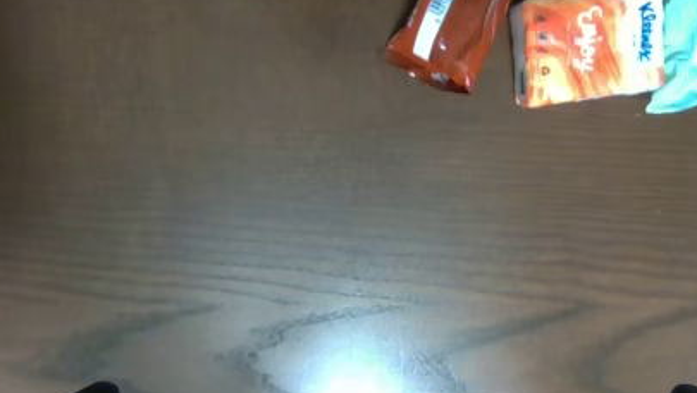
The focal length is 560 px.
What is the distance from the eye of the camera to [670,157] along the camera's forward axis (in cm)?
31.1

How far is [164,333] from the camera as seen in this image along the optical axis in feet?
1.060

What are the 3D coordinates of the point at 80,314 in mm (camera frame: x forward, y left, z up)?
(322, 150, -66)

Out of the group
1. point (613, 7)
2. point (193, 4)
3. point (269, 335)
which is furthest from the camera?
point (269, 335)

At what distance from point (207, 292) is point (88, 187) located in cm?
8.5

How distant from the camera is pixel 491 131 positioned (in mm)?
309

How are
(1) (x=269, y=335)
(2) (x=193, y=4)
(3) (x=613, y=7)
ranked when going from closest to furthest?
(3) (x=613, y=7) → (2) (x=193, y=4) → (1) (x=269, y=335)

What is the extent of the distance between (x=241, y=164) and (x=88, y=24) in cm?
10.5

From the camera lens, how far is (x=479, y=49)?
0.283m

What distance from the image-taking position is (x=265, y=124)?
30.9cm

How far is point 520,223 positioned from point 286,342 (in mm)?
151

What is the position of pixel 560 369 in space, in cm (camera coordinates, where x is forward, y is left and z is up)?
(32.6, -12.8, -10.5)

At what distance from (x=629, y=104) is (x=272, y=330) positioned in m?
0.240

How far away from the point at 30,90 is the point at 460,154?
0.232m

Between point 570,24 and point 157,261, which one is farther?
point 157,261

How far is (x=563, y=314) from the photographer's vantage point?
0.321 metres

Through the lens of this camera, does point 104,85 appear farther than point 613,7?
Yes

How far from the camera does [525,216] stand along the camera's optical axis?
1.032 feet

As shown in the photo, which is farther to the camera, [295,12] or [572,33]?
[295,12]

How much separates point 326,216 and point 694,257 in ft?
0.724

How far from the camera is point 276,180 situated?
31.3 centimetres

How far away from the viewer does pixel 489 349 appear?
1.063ft

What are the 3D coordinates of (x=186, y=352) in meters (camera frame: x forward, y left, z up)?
(0.324, 0.092, -0.090)
